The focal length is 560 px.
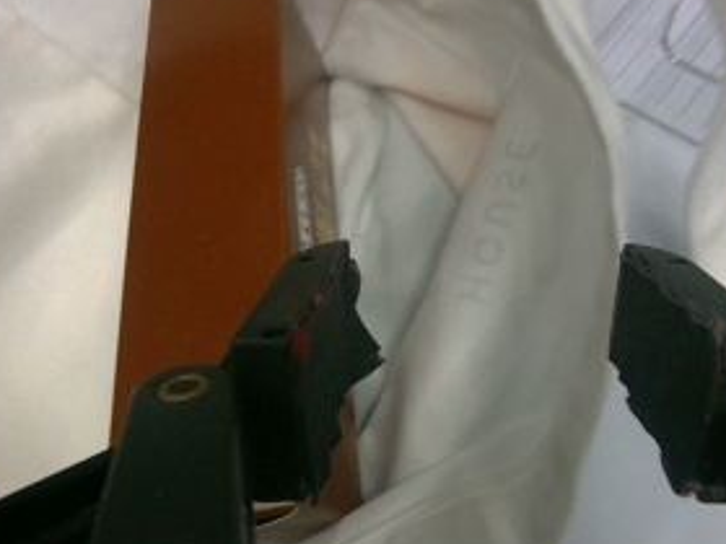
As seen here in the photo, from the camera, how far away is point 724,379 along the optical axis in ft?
0.218

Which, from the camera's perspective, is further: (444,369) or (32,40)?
(32,40)

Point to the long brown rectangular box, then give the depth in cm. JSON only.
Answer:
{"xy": [213, 218], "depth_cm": 16.3}

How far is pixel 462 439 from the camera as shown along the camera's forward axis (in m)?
0.152

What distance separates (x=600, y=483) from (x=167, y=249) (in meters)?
0.153

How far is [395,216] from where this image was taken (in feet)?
0.727

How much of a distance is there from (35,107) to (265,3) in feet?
0.351

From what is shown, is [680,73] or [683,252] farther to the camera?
[680,73]

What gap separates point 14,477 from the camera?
217 mm

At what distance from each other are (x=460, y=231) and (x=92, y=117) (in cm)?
16.4

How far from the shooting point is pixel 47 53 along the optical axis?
0.240 m

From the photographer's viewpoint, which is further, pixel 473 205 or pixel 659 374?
pixel 473 205

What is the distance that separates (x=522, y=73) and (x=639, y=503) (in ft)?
0.477

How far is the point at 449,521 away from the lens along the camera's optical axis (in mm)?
138

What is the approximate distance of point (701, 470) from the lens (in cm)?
7.1

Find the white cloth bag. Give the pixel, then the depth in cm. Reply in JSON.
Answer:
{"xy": [493, 387], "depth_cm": 15.4}

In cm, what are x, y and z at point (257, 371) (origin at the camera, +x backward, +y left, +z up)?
(-7.5, 1.3, -1.3)

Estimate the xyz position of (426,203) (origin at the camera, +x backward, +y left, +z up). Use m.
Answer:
(-0.218, -0.025, 0.027)

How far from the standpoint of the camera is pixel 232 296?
0.151m
